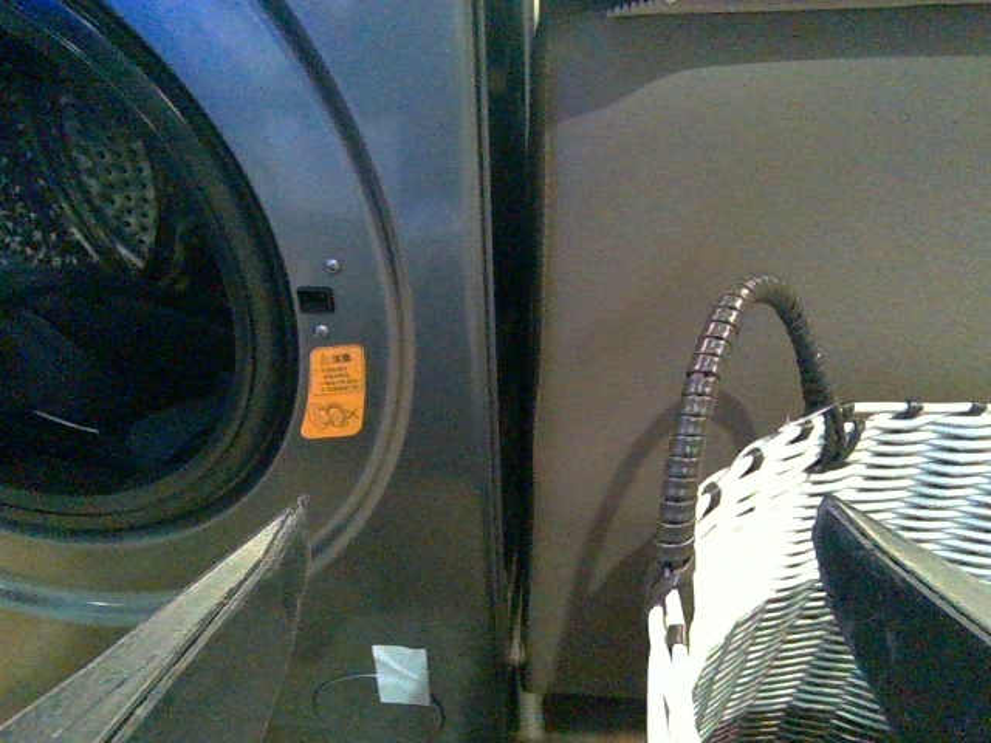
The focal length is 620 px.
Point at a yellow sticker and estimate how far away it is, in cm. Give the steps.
Location: (335, 401)
Opposite edges: (308, 392), (364, 392)
Apparent size = 364 - 308 = 56 px
Real size ≈ 3.3 cm
Distance = focal length * real size / apparent size = 620 * 3.3 / 56 = 36.5 cm
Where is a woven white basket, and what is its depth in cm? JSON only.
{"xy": [759, 666], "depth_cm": 39.2}
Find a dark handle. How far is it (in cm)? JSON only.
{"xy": [672, 565], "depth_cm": 20.3}
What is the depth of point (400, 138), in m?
0.269
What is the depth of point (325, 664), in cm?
46.3
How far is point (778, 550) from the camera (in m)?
0.317
